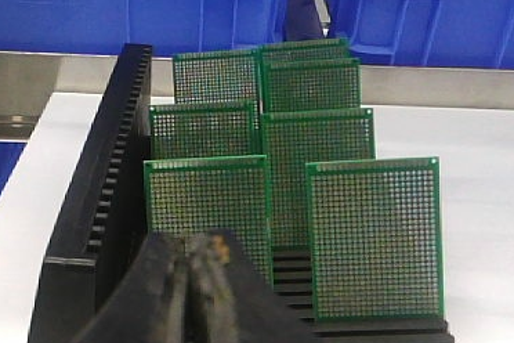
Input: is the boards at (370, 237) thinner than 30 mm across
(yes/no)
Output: no
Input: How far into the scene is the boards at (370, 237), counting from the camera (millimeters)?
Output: 319 mm
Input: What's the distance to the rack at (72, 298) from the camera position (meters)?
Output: 0.258 m
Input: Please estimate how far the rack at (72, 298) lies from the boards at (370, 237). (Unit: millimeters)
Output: 144 mm
